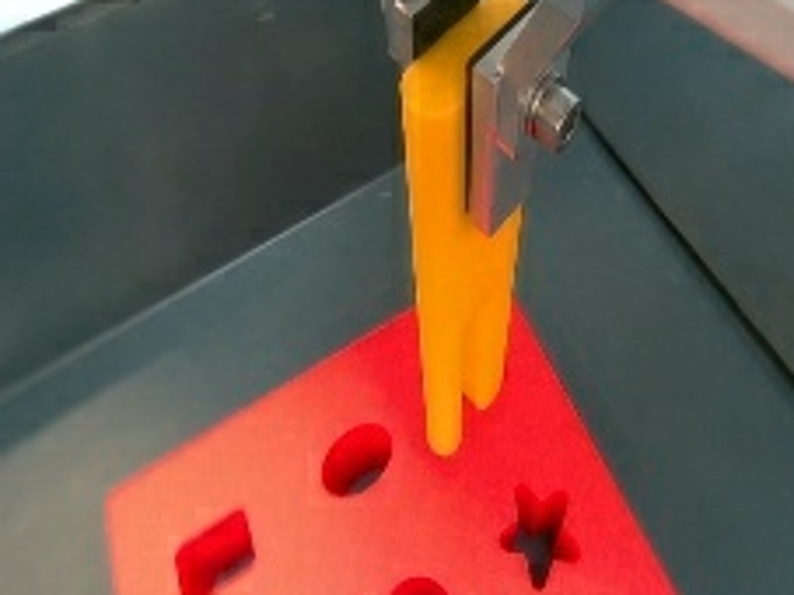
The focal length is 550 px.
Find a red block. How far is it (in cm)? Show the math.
Pixel: (267, 568)
Endpoints: (110, 523), (634, 523)
Size in pixels = 634 - 110 = 524 px
True size: about 25.7 cm
Depth = focal length * true size / size in pixels = 550 * 25.7 / 524 = 27.0 cm
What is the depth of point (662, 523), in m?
0.306
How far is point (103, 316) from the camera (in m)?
0.369
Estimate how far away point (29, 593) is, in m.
0.303
